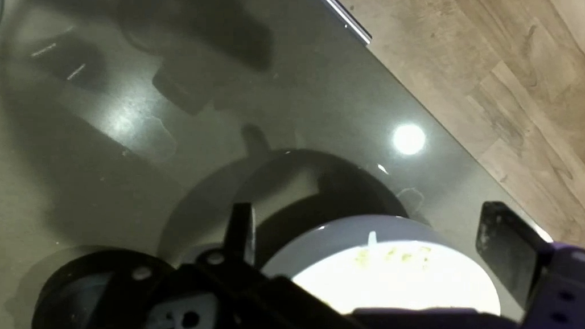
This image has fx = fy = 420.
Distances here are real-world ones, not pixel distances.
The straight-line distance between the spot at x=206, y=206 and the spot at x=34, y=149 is 0.098m.
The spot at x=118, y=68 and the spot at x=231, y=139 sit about 0.070m from each other.
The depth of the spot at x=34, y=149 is 0.224m.
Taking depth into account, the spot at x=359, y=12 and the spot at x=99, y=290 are 1.036m apart.
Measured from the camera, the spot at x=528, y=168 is 1.419m away.
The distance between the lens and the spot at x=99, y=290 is 0.240m.
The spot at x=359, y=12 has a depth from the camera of 1.114m.
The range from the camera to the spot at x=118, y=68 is 0.216m.
